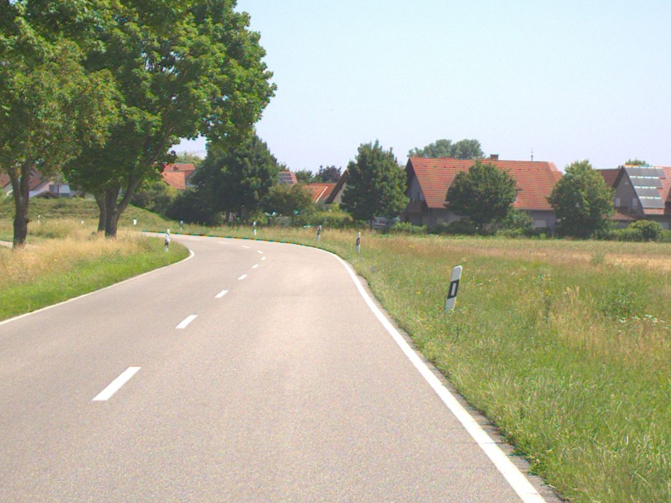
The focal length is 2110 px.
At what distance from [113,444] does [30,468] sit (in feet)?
4.72

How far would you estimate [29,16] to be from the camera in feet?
126

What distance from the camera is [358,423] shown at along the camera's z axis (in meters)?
15.9

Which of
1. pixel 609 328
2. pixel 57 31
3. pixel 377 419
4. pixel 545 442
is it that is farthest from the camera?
pixel 57 31

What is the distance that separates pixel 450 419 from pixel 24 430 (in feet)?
10.9

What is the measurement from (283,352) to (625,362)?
4866 millimetres

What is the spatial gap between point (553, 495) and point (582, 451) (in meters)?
0.66

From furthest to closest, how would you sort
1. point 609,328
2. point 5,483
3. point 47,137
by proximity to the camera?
1. point 47,137
2. point 609,328
3. point 5,483

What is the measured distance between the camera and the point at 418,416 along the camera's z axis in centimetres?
1651

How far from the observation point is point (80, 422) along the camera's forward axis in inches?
622

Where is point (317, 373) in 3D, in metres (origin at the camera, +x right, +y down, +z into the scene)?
(-0.17, 1.20, 20.93)

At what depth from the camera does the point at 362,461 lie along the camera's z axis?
44.0 feet

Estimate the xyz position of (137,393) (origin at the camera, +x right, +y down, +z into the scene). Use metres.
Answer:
(-1.74, 1.24, 18.43)

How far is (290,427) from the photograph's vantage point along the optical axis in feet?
50.9

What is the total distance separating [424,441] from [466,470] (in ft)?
5.57

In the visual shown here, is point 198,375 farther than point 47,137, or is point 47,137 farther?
point 47,137

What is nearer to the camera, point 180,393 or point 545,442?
point 545,442

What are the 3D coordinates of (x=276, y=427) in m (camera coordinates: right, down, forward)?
(-0.44, 1.29, 15.54)

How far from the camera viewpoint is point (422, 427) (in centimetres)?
1568

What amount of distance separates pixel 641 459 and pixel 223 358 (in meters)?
11.6

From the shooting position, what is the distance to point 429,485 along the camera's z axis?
40.1 ft

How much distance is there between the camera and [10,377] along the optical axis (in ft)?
65.5

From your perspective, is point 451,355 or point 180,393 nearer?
point 180,393
